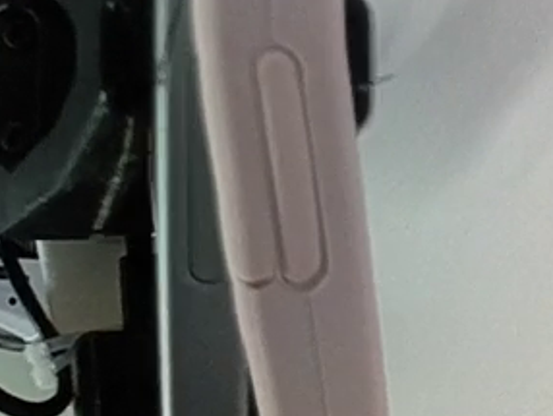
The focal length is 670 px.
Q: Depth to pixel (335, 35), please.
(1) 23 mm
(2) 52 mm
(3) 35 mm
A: (2)
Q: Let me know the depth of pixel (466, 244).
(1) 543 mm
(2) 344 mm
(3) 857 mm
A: (2)
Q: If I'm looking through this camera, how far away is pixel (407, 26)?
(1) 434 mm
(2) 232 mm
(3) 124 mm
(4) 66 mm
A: (1)
